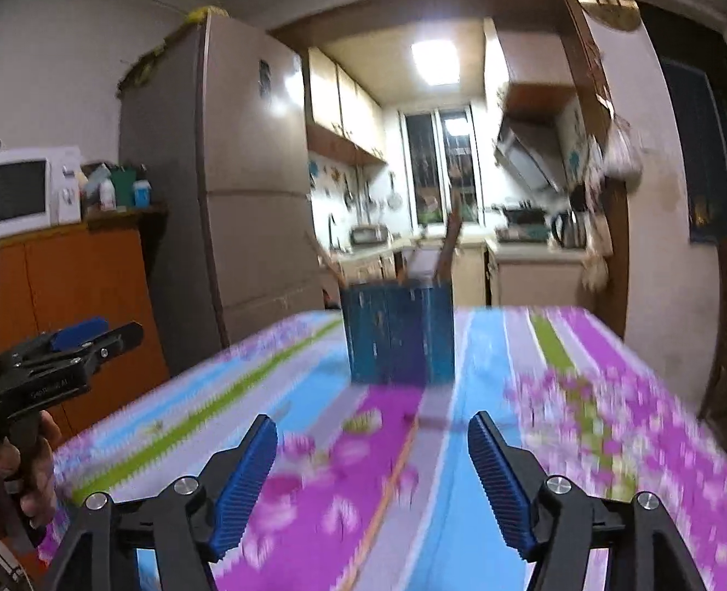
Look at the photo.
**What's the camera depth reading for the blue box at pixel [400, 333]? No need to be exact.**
42 cm

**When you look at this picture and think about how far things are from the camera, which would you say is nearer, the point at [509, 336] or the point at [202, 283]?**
the point at [509, 336]

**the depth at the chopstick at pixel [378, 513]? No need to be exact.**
22 cm

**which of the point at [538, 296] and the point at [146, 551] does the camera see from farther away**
the point at [538, 296]

